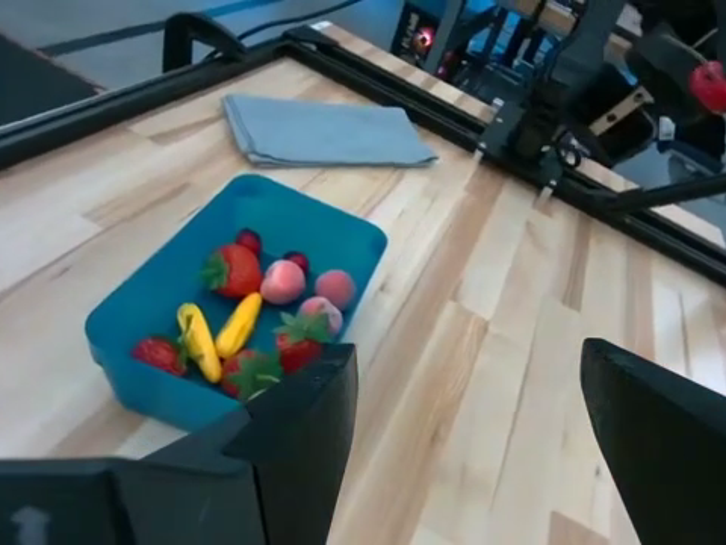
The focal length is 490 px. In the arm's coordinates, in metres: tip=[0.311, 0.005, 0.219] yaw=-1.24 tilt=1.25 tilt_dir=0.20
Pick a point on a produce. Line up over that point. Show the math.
Produce: at (197, 338)
Where the gripper would land: below the image
Error right in the image ~ -0.089 m
Error up in the image ~ 0.149 m
Image right, in the arm's axes = (cos(yaw), sin(yaw)) = (cos(-1.24), sin(-1.24)) = (0.325, -0.946)
Image up, in the arm's axes = (-sin(yaw), cos(yaw)) = (0.946, 0.325)
Move = error right * image right + error up * image up = -0.089 * (0.325, -0.946) + 0.149 * (0.946, 0.325) = (0.112, 0.133) m
New position = tip + move = (0.311, 0.005) + (0.112, 0.133) = (0.423, 0.138) m
Length of the move = sqrt(0.112**2 + 0.133**2) = 0.174 m
Lined up already (within 0.02 m)? 0.174 >= 0.02, so no
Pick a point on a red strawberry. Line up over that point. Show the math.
Red strawberry: at (230, 271)
Where the gripper would land: below the image
Error right in the image ~ -0.085 m
Error up in the image ~ 0.201 m
Image right, in the arm's axes = (cos(yaw), sin(yaw)) = (cos(-1.24), sin(-1.24)) = (0.325, -0.946)
Image up, in the arm's axes = (-sin(yaw), cos(yaw)) = (0.946, 0.325)
Move = error right * image right + error up * image up = -0.085 * (0.325, -0.946) + 0.201 * (0.946, 0.325) = (0.163, 0.146) m
New position = tip + move = (0.311, 0.005) + (0.163, 0.146) = (0.474, 0.151) m
Length of the move = sqrt(0.163**2 + 0.146**2) = 0.219 m
Lined up already (within 0.02 m)? 0.219 >= 0.02, so no
